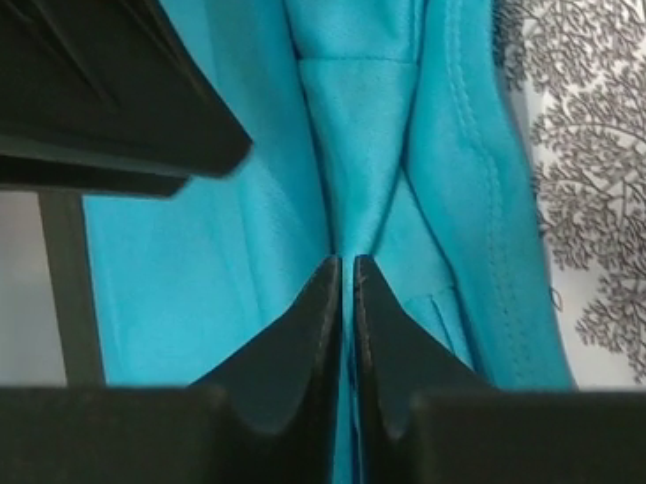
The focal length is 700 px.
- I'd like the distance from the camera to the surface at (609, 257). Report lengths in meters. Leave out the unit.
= 0.156
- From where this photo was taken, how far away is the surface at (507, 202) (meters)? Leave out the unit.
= 0.170
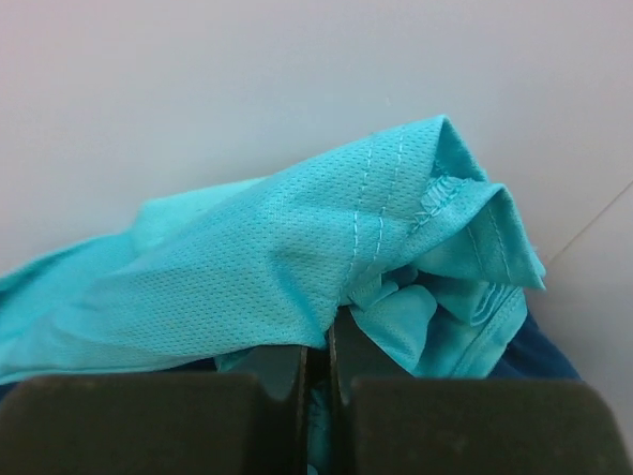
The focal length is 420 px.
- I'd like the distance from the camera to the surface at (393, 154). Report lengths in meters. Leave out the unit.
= 0.106
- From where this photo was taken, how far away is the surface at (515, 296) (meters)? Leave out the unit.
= 0.162
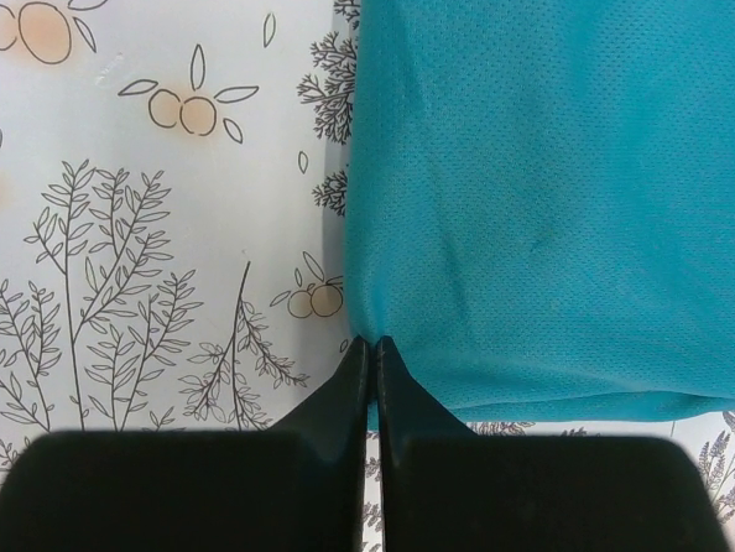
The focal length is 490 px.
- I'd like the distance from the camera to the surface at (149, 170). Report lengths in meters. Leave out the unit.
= 0.127
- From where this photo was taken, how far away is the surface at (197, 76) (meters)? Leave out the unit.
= 0.122
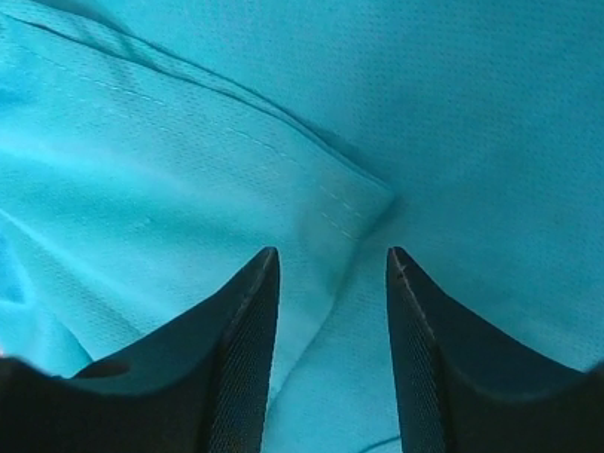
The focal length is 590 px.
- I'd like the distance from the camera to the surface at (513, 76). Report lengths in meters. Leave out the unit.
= 0.127
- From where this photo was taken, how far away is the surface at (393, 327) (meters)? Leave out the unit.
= 0.132
